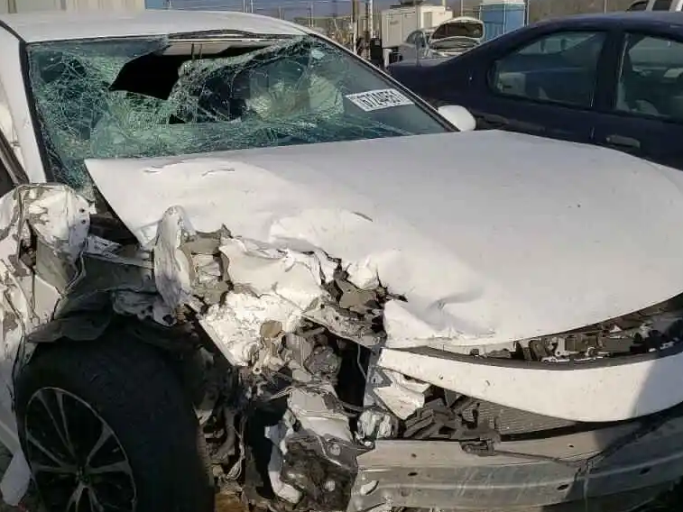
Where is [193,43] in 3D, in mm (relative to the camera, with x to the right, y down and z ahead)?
(-625, -892, 3681)

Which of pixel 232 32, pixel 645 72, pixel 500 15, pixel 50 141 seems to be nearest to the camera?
pixel 50 141

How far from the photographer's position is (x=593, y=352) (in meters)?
2.34

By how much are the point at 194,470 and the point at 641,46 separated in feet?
14.1

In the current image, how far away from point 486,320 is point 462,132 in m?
1.68

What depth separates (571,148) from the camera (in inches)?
131

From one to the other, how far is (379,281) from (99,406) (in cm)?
88

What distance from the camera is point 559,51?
5.89 meters

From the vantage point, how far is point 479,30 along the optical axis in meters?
26.5

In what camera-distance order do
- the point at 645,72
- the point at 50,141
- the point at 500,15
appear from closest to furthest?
the point at 50,141
the point at 645,72
the point at 500,15

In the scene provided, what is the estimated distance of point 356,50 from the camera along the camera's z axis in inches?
767

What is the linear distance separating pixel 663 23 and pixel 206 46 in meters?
3.11

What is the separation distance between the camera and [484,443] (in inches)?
84.9

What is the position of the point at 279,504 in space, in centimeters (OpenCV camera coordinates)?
(-16, 64, 218)

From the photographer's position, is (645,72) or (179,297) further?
(645,72)

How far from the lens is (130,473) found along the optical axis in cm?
239

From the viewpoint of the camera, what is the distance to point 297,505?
83.9 inches

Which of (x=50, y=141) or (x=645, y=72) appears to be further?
(x=645, y=72)

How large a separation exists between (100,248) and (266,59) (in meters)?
1.57

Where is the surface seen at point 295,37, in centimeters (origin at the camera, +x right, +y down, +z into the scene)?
(-21, -99, 401)

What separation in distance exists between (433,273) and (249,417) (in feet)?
1.97

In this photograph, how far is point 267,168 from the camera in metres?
2.71

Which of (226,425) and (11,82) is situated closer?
(226,425)
